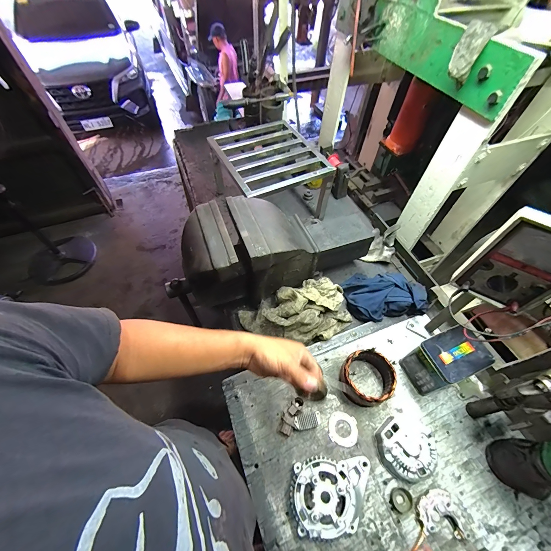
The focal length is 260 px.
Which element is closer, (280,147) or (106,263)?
(280,147)

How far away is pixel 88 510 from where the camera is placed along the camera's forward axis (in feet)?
0.596

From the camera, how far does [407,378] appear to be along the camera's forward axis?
646 millimetres

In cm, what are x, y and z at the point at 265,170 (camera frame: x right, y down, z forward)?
(-3.2, -33.0, 82.2)

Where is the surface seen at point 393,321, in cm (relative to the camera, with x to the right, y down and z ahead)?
(33.3, 13.1, 74.1)

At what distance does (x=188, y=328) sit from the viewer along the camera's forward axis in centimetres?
45.7

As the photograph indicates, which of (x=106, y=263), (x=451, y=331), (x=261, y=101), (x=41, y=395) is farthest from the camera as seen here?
(x=106, y=263)

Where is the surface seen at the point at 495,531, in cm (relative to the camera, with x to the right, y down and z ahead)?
(41.2, 47.9, 49.2)

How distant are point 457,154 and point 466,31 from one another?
26.4 centimetres

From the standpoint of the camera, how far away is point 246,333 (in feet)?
1.523

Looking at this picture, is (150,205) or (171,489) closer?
(171,489)

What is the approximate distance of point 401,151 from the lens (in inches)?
41.70

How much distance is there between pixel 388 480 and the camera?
530mm

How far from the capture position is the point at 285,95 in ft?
3.361

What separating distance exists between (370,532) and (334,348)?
1.146ft

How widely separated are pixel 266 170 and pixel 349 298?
1.531ft

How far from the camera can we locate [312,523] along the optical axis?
0.464 meters

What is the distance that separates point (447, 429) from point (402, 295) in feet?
1.052

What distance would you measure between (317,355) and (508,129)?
97.7 cm

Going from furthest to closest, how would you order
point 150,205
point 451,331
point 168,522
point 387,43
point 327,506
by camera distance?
point 150,205 → point 387,43 → point 451,331 → point 327,506 → point 168,522

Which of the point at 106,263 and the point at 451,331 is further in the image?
the point at 106,263

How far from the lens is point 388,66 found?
1.193 metres

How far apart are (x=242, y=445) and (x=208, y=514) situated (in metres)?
0.291
